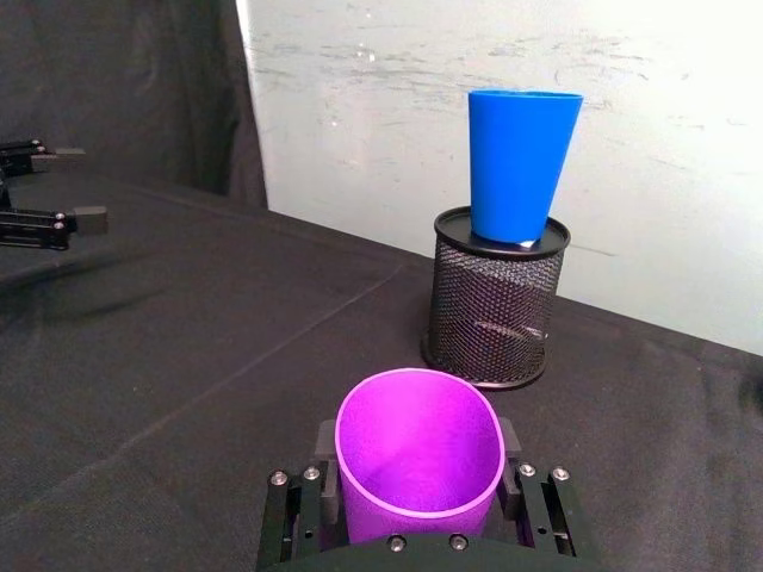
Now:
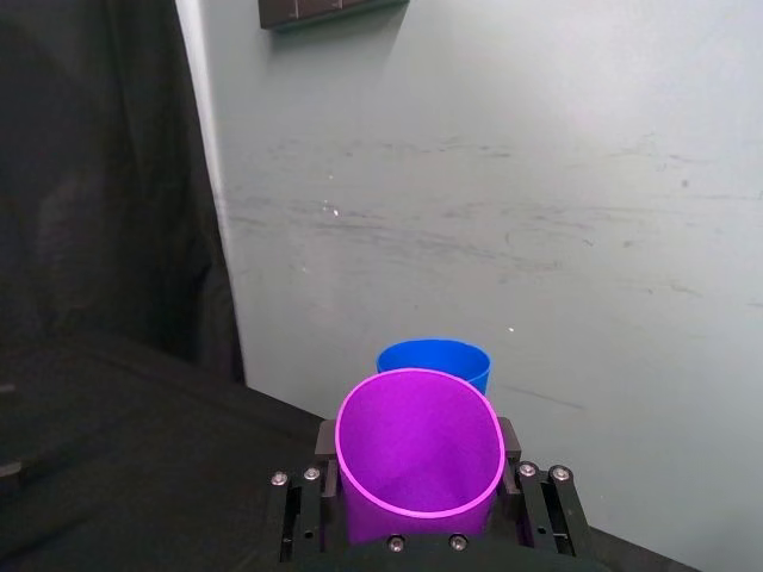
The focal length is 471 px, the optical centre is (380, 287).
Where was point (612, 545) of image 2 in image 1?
[651, 329]
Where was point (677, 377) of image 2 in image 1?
[715, 217]
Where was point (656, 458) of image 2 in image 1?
[679, 300]
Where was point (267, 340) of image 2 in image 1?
[292, 202]
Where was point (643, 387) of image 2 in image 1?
[677, 230]
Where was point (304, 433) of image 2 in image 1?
[350, 248]
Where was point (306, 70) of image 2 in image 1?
out of view
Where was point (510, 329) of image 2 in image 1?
hidden
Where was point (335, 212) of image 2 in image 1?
[371, 57]
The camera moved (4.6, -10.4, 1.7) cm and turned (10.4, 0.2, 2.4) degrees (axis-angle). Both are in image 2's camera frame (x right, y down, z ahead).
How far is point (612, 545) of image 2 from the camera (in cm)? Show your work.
Same point in image 1: (651, 329)
Lens distortion: small
With the camera's turn undone = (651, 329) rotated by (-10.4, -0.2, -2.4) degrees = (661, 405)
Disparity in y = 405 - 545 = -140 px
Pixels from centre = 405 - 287 = 118 px
Depth = (focal length * move down - pixels from centre * move ahead) / disparity = (471 * (-10.4) - 118 * 1.7) / (-140) = (-4898.4 - 200.6) / (-140) = -5099 / (-140) = 36.4 cm
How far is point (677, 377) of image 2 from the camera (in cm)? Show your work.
Same point in image 1: (715, 217)
Lens distortion: small
With the camera's turn undone = (715, 217) rotated by (-10.4, -0.2, -2.4) degrees = (707, 289)
Disparity in y = 289 - 377 = -88 px
Pixels from centre = 289 - 287 = 2 px
Depth = (focal length * move down - pixels from centre * move ahead) / disparity = (471 * (-10.4) - 2 * 1.7) / (-88) = (-4898.4 - 3.4) / (-88) = -4901.8 / (-88) = 55.7 cm
